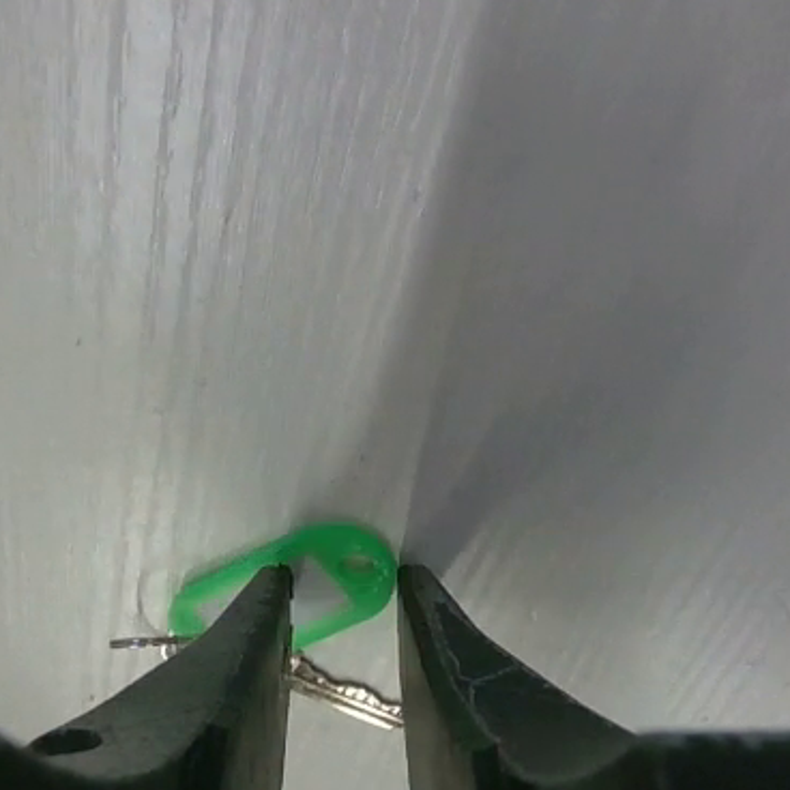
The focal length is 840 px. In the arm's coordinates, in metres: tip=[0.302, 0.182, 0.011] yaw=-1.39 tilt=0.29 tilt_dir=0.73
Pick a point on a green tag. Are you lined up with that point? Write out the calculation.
Green tag: at (353, 557)
Where the gripper would land: (347, 575)
Offset right in the picture ≈ 0.002 m
Offset up in the picture ≈ 0.005 m
Picture right, in the arm's axes = (cos(yaw), sin(yaw)) = (cos(-1.39), sin(-1.39)) = (0.180, -0.984)
Picture up, in the arm's axes = (-sin(yaw), cos(yaw)) = (0.984, 0.180)
Move = offset right * picture right + offset up * picture up = 0.002 * (0.180, -0.984) + 0.005 * (0.984, 0.180) = (0.005, -0.001) m
New position = tip + move = (0.302, 0.182) + (0.005, -0.001) = (0.307, 0.181) m
Distance to move = sqrt(0.005^2 + (-0.001)^2) = 0.005 m
Lined up (within 0.02 m)? 0.005 < 0.02, so yes
